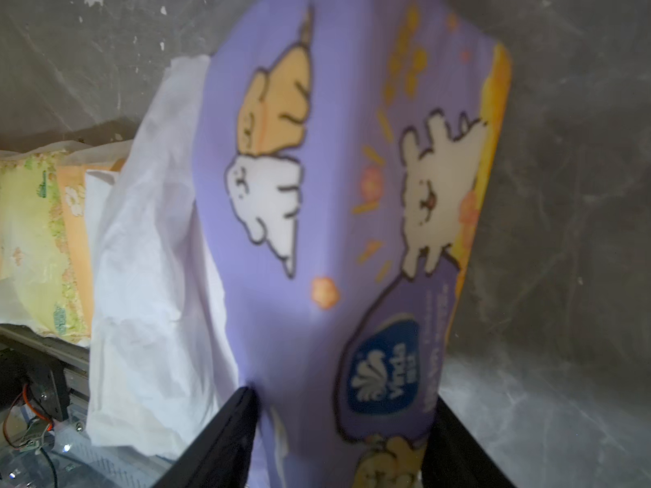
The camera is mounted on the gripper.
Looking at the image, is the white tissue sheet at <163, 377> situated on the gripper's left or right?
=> left
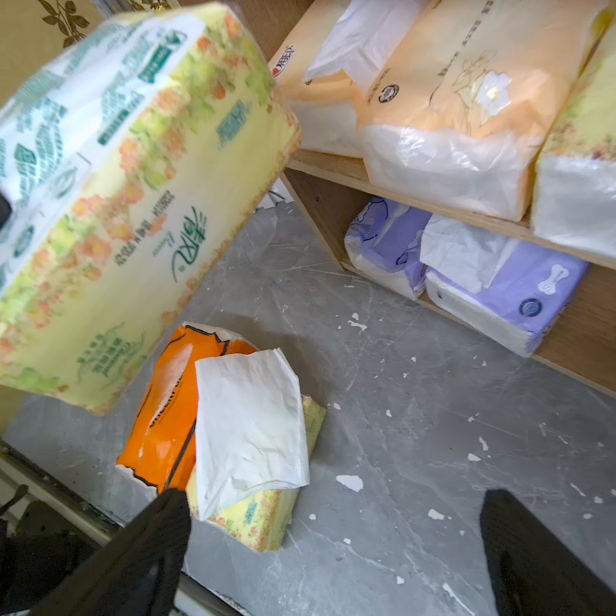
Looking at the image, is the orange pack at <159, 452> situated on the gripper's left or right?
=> left
